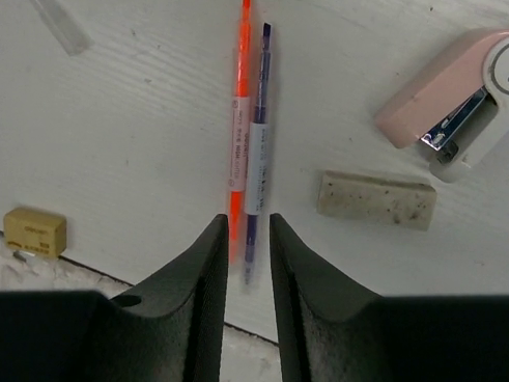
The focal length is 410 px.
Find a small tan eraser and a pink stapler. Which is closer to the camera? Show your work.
Small tan eraser: pixel (349, 195), depth ≈ 19.7 cm
Pink stapler: pixel (476, 89), depth ≈ 15.9 cm
Compare the depths: 15.9 < 19.7
Answer: pink stapler
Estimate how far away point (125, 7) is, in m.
0.194
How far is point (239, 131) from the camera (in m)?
0.199
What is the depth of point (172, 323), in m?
0.063
